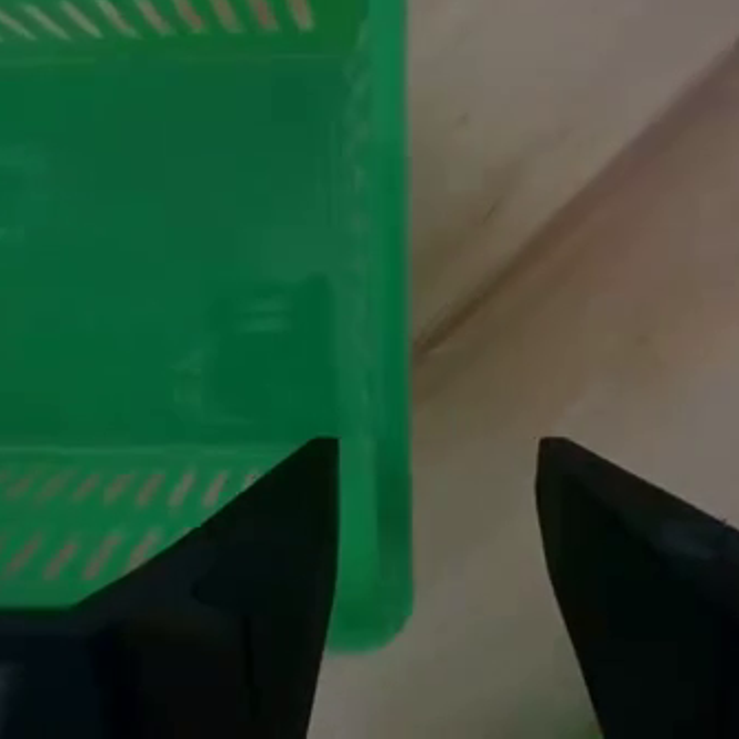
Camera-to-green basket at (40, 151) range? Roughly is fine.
15 centimeters
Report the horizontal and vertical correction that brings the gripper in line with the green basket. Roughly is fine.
left: 8 centimeters, up: 4 centimeters
